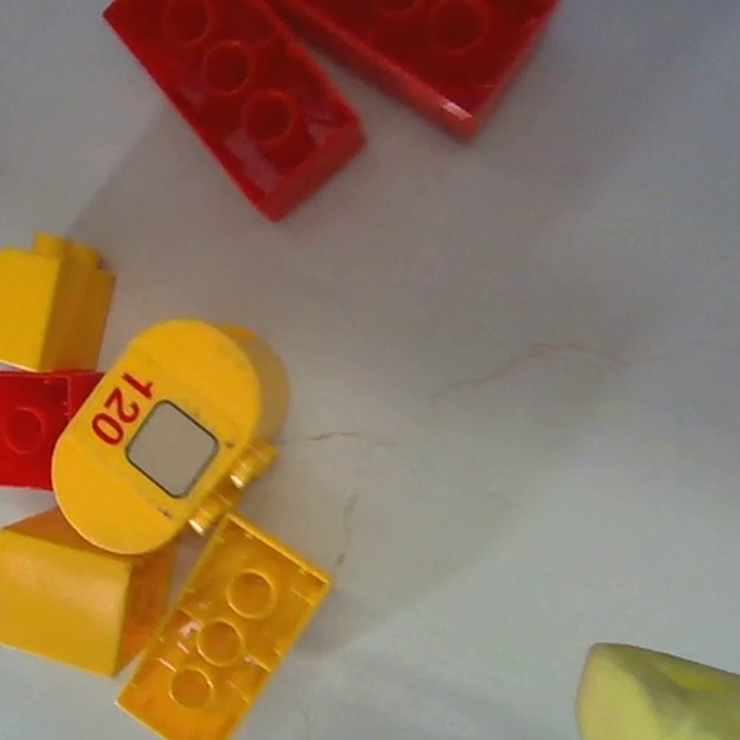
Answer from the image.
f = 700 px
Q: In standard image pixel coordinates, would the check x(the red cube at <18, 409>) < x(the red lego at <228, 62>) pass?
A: yes
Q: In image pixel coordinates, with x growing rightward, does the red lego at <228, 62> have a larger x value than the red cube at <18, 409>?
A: yes
